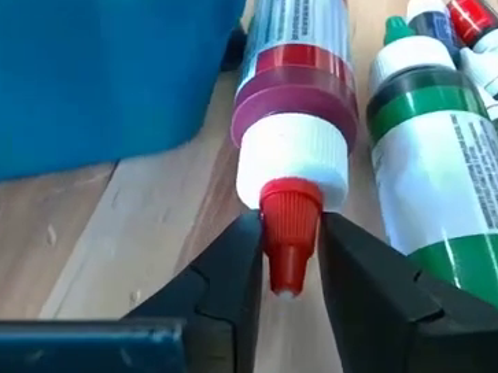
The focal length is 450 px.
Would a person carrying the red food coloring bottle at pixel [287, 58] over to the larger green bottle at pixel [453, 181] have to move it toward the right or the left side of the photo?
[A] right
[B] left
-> [A] right
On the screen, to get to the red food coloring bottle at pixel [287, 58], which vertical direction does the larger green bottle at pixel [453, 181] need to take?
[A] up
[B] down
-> [A] up
